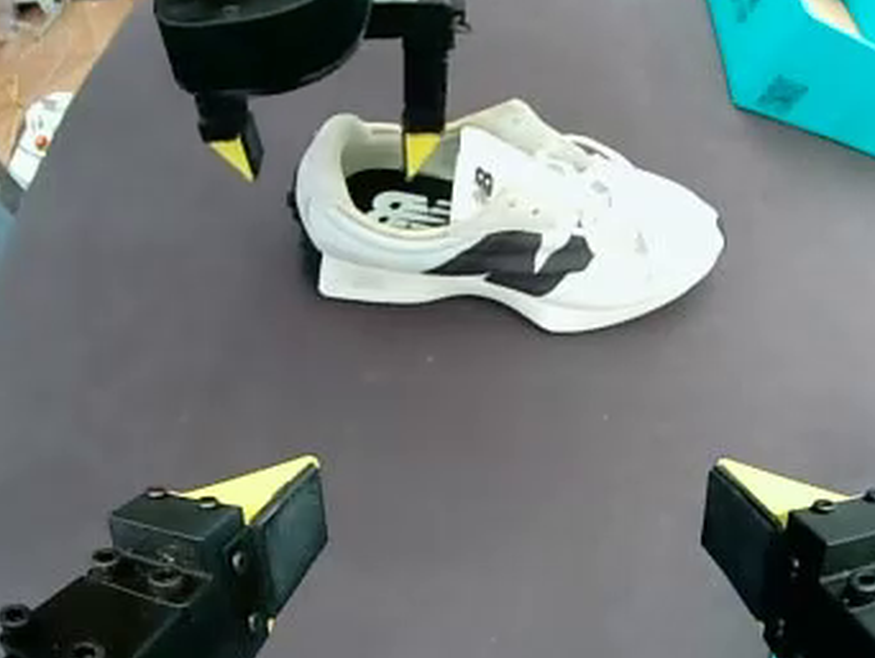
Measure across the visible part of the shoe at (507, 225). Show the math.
Physical span ≈ 12.2 cm
Edges: (496, 299), (525, 107)
Apparent span = √((525 − 496)² + (299 − 107)²) = 194 px
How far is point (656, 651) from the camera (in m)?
0.291
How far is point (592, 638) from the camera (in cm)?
29.0
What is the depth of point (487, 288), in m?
0.344
